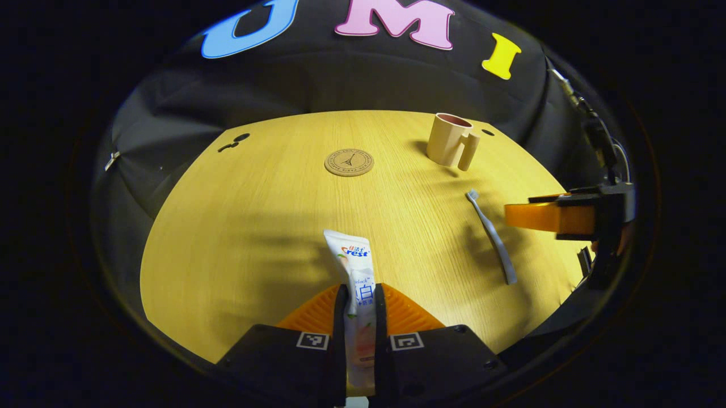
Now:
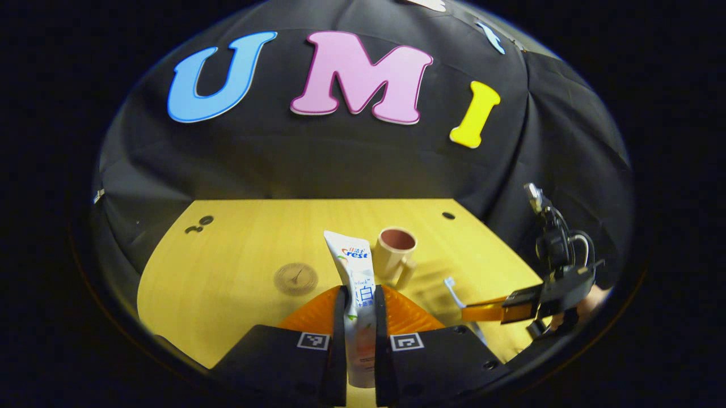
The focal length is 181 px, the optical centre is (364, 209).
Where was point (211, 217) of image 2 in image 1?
[247, 134]
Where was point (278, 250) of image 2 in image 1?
[329, 144]
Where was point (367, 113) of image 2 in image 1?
[406, 37]
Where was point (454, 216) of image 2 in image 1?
[493, 134]
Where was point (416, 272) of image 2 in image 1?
[471, 166]
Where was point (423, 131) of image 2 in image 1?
[457, 58]
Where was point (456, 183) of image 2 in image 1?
[492, 108]
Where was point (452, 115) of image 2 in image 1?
[481, 51]
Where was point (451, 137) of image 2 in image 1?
[483, 66]
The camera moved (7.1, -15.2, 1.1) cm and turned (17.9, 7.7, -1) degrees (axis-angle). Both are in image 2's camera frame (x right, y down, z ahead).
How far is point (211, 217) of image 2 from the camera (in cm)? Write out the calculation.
In image 1: (247, 134)
Lens distortion: too large to triangulate
Estimated depth ≈ 41.9 cm
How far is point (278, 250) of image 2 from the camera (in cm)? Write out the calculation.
In image 1: (329, 144)
Lens distortion: too large to triangulate
Estimated depth ≈ 38.0 cm
